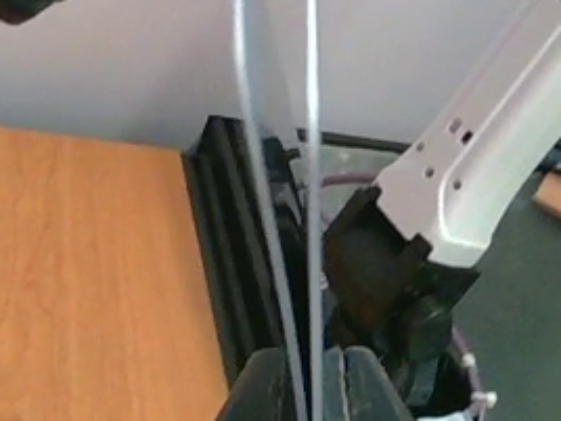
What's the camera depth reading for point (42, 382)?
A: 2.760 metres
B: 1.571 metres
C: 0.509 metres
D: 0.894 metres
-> C
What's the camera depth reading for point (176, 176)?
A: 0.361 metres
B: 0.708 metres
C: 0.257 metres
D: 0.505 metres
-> B
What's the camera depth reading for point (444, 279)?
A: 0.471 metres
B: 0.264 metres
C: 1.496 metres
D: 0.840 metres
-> A
